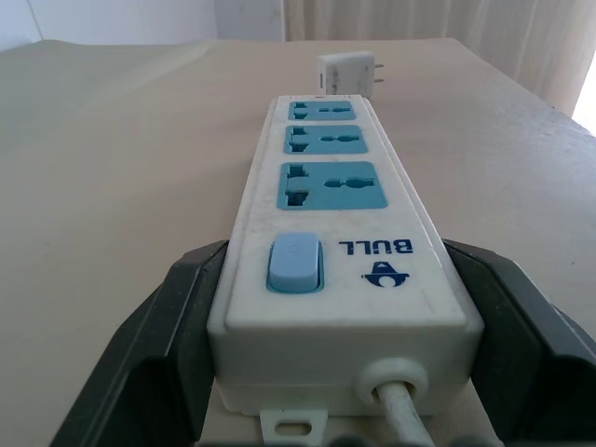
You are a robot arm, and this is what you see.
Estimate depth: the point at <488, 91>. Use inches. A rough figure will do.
13 in
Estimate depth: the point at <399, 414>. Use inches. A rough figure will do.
3 in
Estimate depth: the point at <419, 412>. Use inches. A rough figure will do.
3 in
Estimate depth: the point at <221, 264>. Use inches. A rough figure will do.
3 in
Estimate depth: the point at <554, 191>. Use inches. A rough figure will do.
7 in
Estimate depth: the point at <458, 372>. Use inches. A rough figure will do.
3 in
